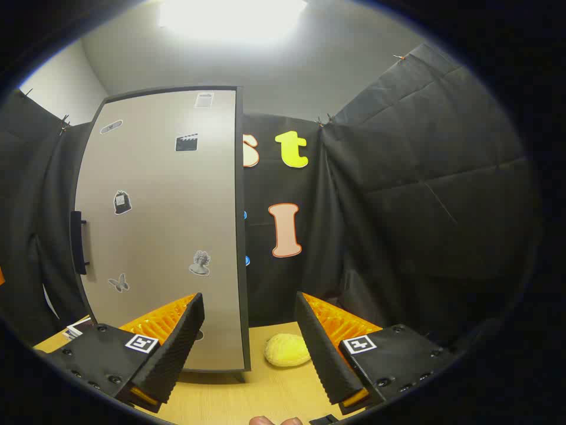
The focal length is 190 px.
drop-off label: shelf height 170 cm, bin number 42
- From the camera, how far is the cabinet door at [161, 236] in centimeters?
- It's 29 cm away.
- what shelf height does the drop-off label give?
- the label gives a shelf height of 170 cm.
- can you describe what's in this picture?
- a wide-angle view shows a gripper with two dark jaws and orange inner parts in front of a beige door with a dark frame and several stickers on it. black cloth hangs behind, with colorful letter shapes on it. below there's a light wooden surface with a yellow lumpy object on it.
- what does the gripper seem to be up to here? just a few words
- maybe opening or closing the door
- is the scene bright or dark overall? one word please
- bright
